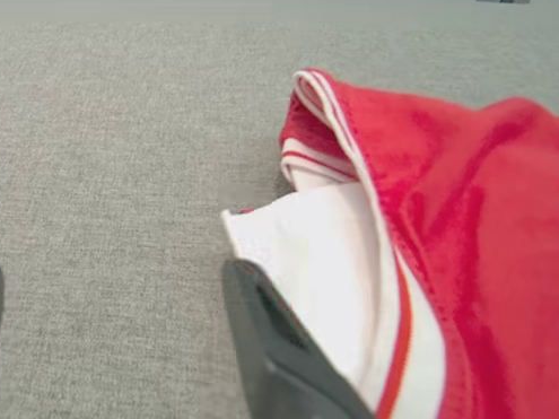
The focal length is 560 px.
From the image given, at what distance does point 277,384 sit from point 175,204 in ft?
0.471

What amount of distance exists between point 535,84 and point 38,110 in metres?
0.247

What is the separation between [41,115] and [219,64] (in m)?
0.104

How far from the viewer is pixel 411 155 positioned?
20.0 cm

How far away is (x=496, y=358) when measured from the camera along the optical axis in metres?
0.153

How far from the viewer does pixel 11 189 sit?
0.697 feet

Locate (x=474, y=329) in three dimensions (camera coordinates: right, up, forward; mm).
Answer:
(47, -30, 157)

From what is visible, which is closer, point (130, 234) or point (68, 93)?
point (130, 234)

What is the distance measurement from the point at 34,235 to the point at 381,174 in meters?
0.123

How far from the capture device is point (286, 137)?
0.695ft

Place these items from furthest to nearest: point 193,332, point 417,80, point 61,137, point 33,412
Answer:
1. point 417,80
2. point 61,137
3. point 193,332
4. point 33,412

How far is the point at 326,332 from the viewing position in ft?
0.489

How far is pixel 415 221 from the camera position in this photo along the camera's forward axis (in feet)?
0.592

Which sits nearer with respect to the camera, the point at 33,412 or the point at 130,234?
the point at 33,412

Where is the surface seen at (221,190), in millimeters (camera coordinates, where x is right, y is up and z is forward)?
(-23, 7, 226)

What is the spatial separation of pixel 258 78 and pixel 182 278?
14.2 centimetres

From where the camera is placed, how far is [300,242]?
0.170 m

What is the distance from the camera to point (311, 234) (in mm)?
172

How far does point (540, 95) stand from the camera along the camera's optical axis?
0.304m

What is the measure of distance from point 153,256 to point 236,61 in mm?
154

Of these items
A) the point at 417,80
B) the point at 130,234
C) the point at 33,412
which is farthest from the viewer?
the point at 417,80

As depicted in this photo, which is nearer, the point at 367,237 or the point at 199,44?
the point at 367,237

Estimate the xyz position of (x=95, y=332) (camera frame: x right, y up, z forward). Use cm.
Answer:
(-5.8, -4.0, 17.1)
